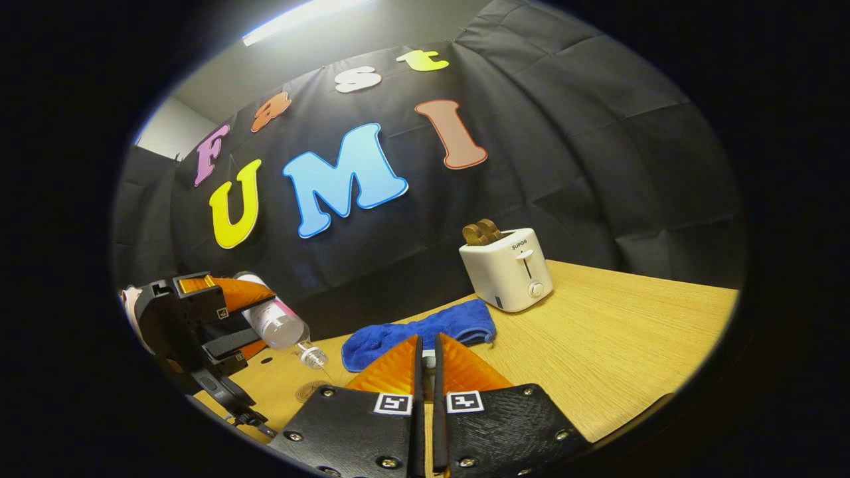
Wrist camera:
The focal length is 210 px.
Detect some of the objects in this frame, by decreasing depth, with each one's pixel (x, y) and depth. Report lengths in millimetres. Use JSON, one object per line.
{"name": "brown letter I", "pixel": [461, 151], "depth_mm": 624}
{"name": "blue letter M", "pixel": [361, 157], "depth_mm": 588}
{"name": "white toaster", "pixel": [510, 273], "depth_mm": 359}
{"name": "blue towel", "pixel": [471, 322], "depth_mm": 344}

